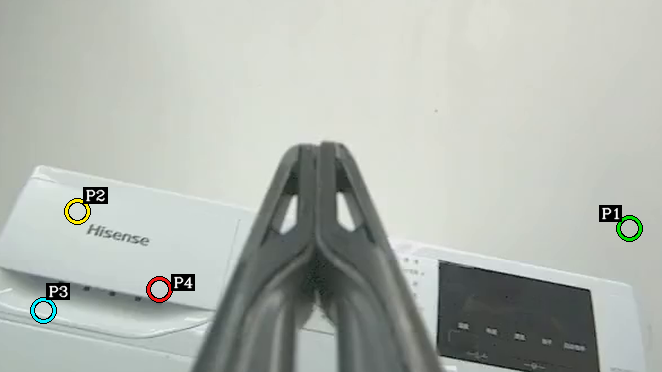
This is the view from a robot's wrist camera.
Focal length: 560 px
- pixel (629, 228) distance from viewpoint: 950 mm
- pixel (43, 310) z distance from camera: 474 mm
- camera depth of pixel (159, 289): 489 mm
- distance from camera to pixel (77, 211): 508 mm
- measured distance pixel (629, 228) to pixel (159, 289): 802 mm
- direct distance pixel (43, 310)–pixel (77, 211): 89 mm
